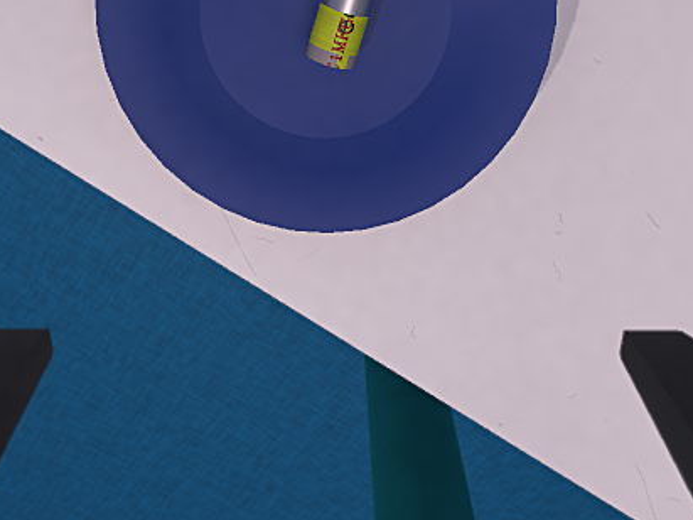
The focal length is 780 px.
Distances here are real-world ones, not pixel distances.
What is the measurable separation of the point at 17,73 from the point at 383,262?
0.779 feet

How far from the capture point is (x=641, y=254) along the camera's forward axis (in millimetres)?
478

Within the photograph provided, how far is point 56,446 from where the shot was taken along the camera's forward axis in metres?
1.680

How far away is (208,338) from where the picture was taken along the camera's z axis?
1.554 meters

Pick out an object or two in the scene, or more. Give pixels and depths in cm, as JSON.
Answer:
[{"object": "battery", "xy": [343, 12], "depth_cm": 37.7}]

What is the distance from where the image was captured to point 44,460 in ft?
5.568

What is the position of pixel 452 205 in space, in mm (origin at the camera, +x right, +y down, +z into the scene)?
(62, -33, 460)

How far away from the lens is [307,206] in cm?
43.8

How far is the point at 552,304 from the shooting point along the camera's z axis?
494 mm

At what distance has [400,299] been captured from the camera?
49.1 cm

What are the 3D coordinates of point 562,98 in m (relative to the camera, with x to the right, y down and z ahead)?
(0.119, -0.089, 0.431)

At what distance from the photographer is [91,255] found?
146.2 centimetres
